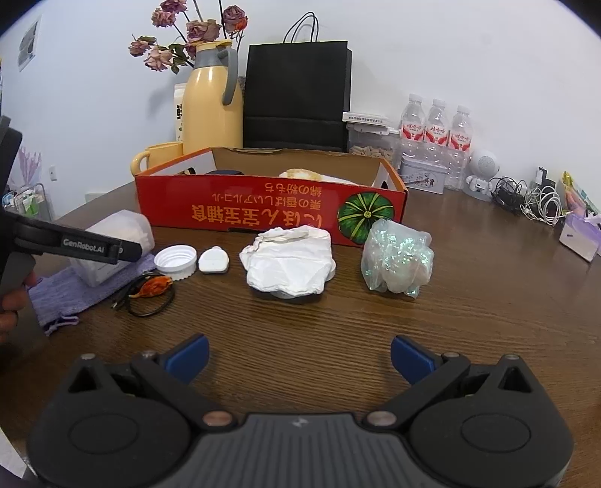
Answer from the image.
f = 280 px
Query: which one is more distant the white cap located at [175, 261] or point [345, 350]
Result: white cap located at [175, 261]
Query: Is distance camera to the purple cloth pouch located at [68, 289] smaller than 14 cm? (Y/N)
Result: N.
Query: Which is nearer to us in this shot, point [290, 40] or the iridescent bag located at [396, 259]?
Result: iridescent bag located at [396, 259]
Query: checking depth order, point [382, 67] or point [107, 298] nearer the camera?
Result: point [107, 298]
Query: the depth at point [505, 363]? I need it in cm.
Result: 7.3
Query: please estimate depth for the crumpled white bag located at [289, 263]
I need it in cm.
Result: 23.1
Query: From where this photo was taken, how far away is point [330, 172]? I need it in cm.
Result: 47.7
